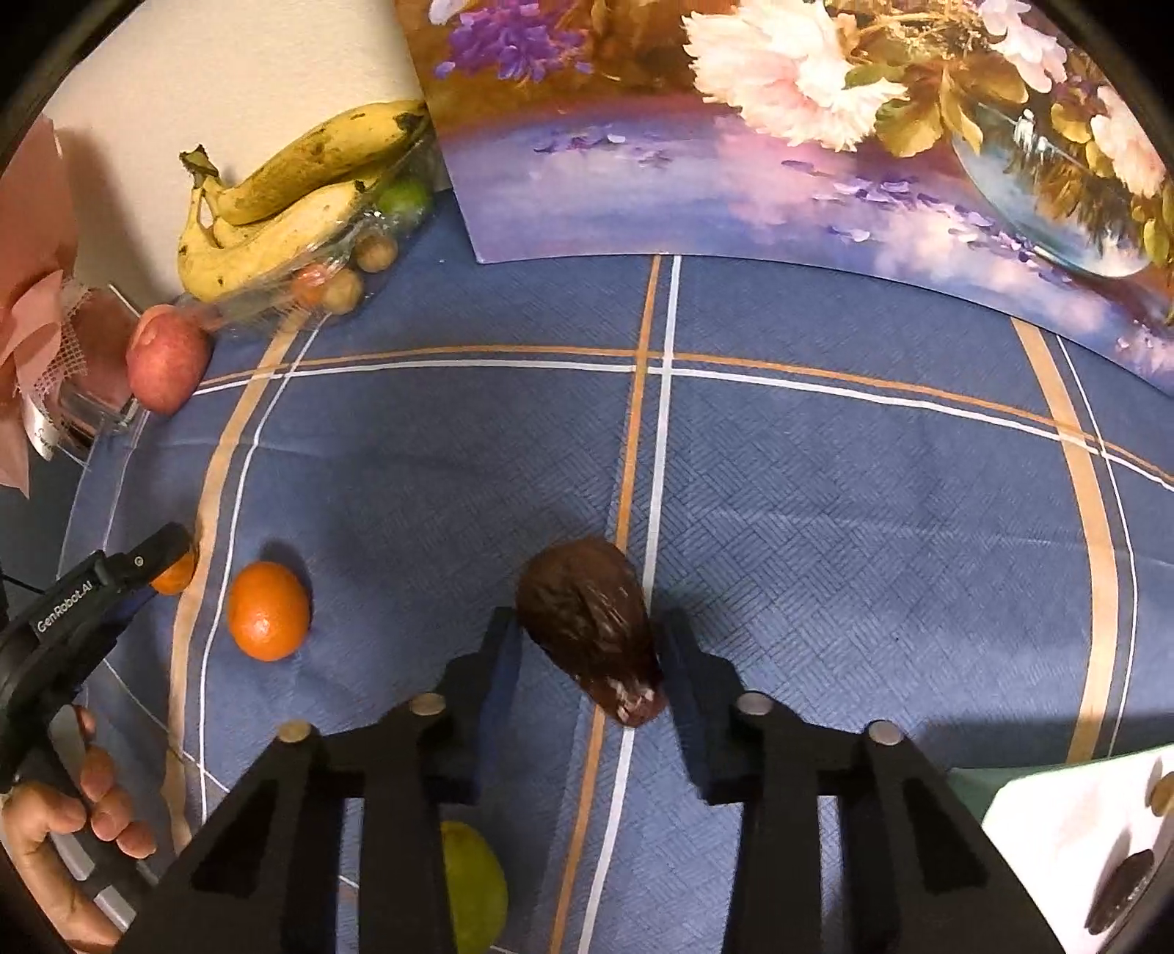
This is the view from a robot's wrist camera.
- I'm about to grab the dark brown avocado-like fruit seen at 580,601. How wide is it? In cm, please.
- About 2.8 cm.
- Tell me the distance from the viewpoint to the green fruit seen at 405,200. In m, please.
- It's about 0.200 m away.
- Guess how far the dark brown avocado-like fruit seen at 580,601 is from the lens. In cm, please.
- It's roughly 11.0 cm from the lens.
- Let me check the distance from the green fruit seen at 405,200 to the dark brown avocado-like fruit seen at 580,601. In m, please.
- I get 0.240 m.
